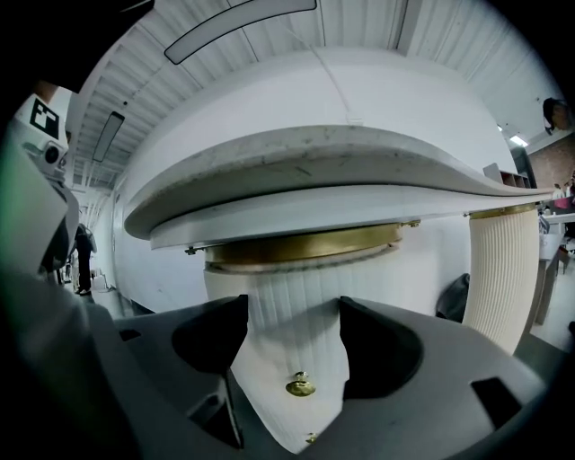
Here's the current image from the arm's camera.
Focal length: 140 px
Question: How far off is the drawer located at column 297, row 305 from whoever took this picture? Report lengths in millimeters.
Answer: 96 mm

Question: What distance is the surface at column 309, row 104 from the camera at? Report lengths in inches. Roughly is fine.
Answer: 27 in

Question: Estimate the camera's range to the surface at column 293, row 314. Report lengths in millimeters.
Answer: 96 mm

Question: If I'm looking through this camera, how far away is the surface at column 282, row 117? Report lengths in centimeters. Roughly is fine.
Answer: 72 cm

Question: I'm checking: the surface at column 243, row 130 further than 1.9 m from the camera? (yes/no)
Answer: No

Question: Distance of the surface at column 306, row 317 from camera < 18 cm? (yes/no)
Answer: Yes

